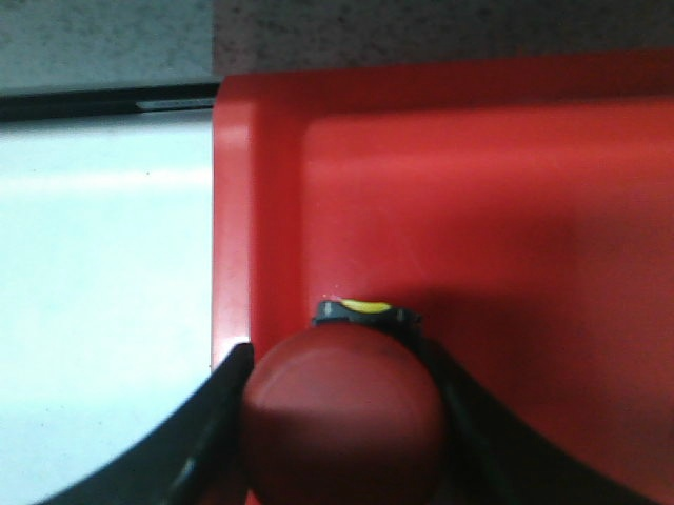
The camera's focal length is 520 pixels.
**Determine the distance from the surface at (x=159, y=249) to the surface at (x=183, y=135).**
4.4cm

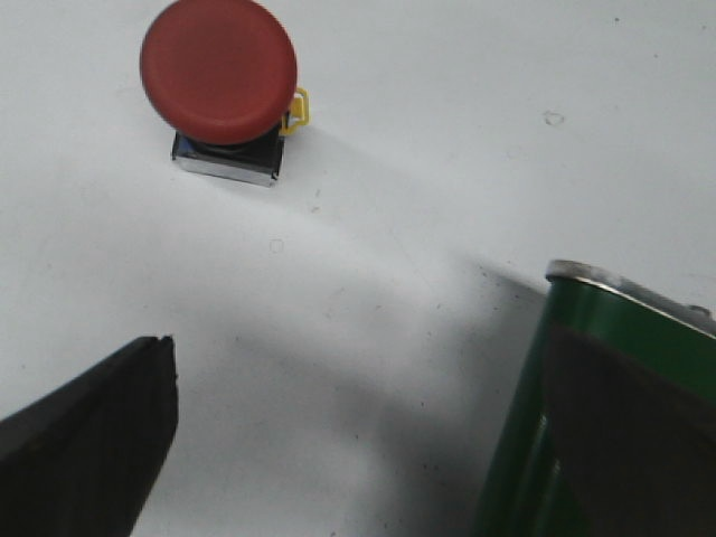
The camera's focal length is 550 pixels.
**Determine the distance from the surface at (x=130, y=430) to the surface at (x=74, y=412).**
1.5cm

